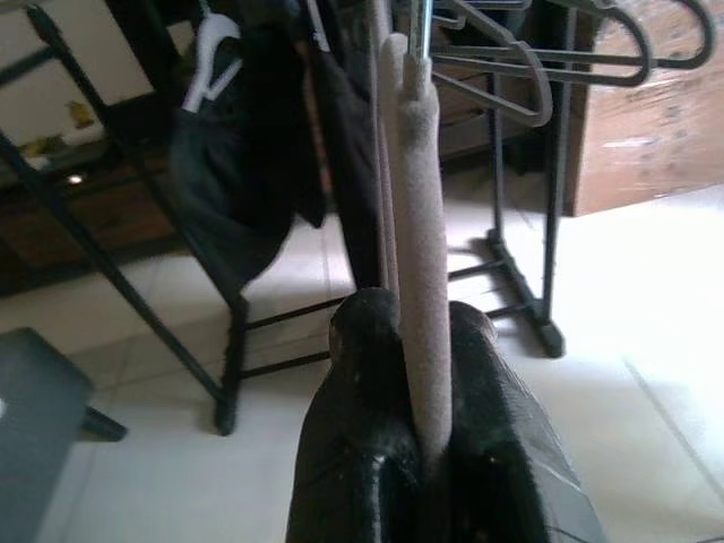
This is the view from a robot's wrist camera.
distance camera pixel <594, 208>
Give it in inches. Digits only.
43
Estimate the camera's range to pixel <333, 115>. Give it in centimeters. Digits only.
47
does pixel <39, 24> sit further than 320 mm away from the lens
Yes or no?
yes
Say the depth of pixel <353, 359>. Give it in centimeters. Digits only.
7
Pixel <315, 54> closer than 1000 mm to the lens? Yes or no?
yes
